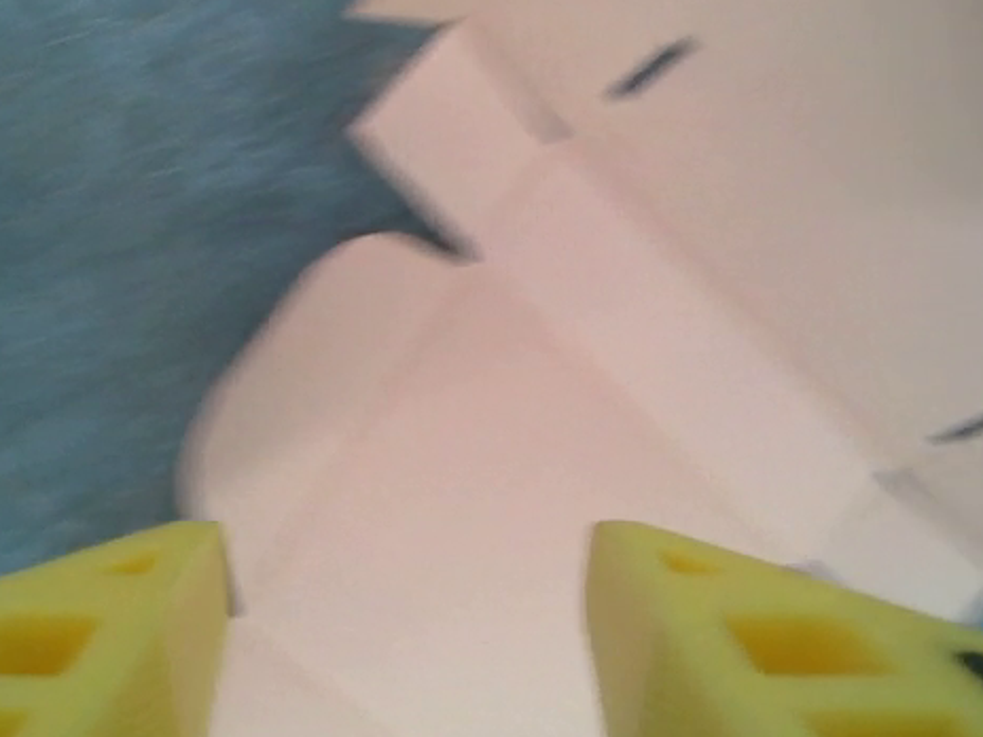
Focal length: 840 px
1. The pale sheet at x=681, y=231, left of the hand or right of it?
In this image, the pale sheet at x=681, y=231 sits on the gripper's right.
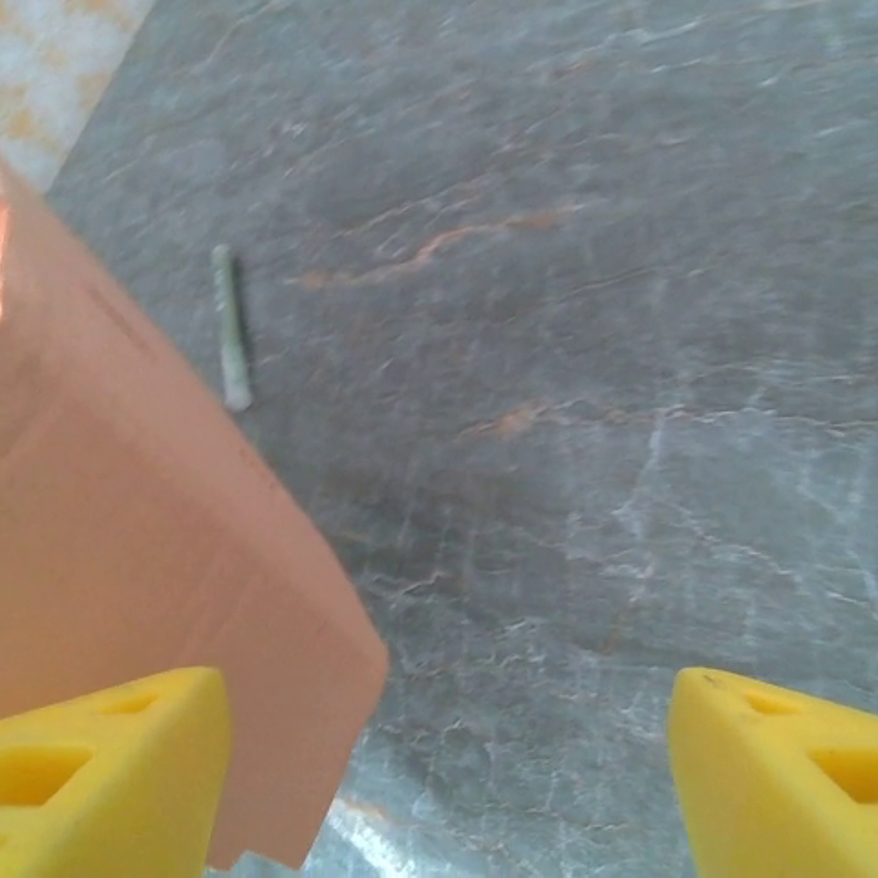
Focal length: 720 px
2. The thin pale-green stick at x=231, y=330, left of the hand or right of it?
In this image, the thin pale-green stick at x=231, y=330 sits on the gripper's left.
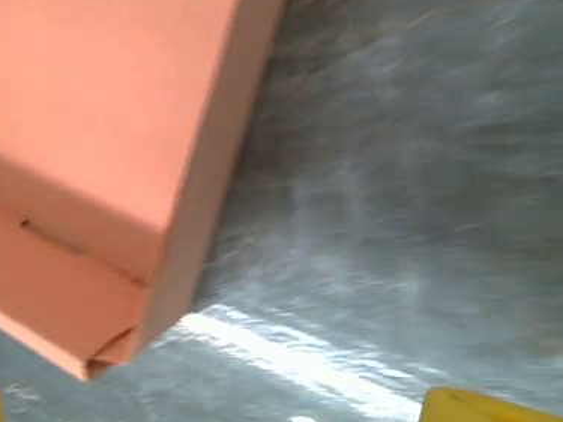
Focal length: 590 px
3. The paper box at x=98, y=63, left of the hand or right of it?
In this image, the paper box at x=98, y=63 sits on the gripper's left.
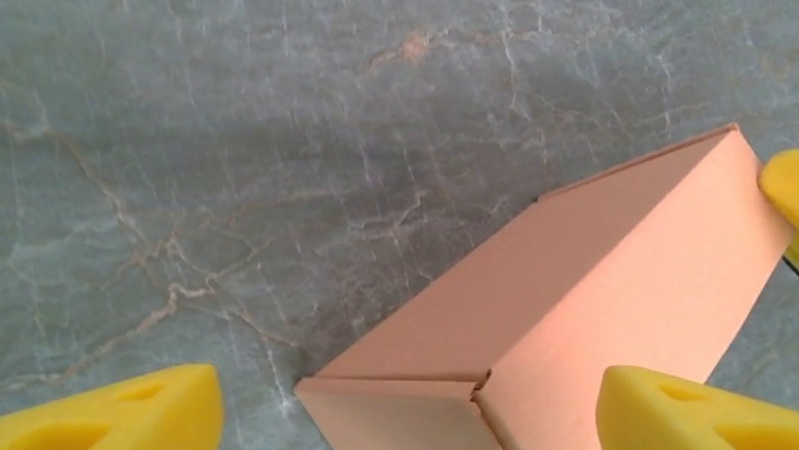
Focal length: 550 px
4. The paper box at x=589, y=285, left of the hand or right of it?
In this image, the paper box at x=589, y=285 sits on the gripper's right.
